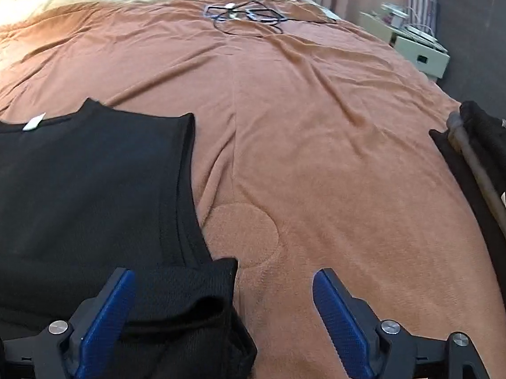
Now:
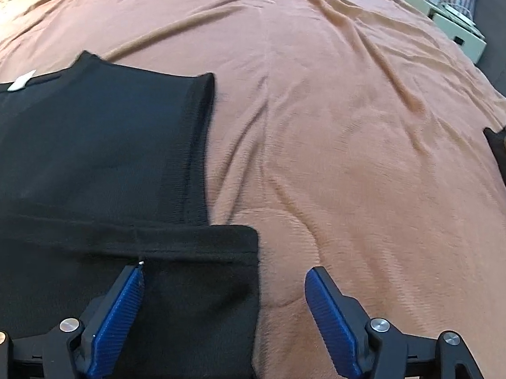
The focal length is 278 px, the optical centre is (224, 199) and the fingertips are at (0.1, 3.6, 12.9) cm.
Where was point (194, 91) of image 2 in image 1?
[179, 129]
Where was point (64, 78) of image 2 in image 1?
[73, 121]
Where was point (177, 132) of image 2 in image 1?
[168, 160]
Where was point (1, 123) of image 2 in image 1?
[21, 156]
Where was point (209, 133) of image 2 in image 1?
[192, 158]
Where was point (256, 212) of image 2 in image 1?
[228, 206]
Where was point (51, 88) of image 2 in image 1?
[62, 129]
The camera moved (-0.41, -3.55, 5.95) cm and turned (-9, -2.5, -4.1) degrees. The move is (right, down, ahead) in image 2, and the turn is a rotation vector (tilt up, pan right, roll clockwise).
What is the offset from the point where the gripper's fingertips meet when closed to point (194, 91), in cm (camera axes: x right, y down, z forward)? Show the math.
Same point in image 1: (179, 129)
Lens distortion: too large to triangulate
Depth ≈ 20.4 cm
Right of the camera ≈ -2.4 cm
Down from the camera ≈ -8.4 cm
Offset = (right, down, depth) - fingertips = (-2.4, -8.4, 20.4) - (0.1, 3.6, 12.9) = (-2.5, -12.0, 7.5) cm
Is that point where the fingertips would close? no
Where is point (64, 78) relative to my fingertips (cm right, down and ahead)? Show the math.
Same point in image 1: (73, 121)
Lens distortion: too large to triangulate
Depth ≈ 21.6 cm
Right of the camera ≈ -15.5 cm
Down from the camera ≈ -11.7 cm
Offset = (right, down, depth) - fingertips = (-15.5, -11.7, 21.6) - (0.1, 3.6, 12.9) = (-15.6, -15.3, 8.7) cm
Is that point where the fingertips would close? no
